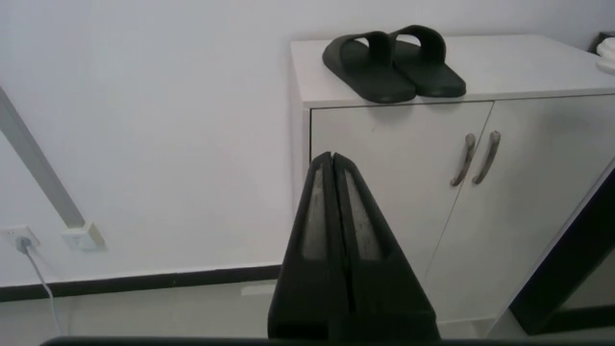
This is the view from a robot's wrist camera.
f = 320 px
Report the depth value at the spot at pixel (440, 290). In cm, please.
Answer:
about 72.8 centimeters
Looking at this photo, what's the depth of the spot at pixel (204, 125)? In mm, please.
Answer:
about 709 millimeters
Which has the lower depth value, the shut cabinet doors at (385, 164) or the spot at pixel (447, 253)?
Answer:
the shut cabinet doors at (385, 164)
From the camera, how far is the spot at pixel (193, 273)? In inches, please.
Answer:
about 39.0 inches
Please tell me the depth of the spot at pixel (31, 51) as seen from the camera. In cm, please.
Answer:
about 58.5 centimeters
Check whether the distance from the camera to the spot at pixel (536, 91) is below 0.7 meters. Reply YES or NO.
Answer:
YES
